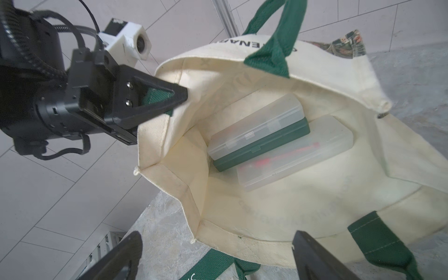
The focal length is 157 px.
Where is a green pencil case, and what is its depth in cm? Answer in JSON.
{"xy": [257, 130], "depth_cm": 29.4}
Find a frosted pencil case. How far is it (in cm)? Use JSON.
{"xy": [295, 155], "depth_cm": 28.1}
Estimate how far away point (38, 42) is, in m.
0.159
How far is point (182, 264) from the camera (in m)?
0.303
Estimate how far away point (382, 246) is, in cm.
16.6
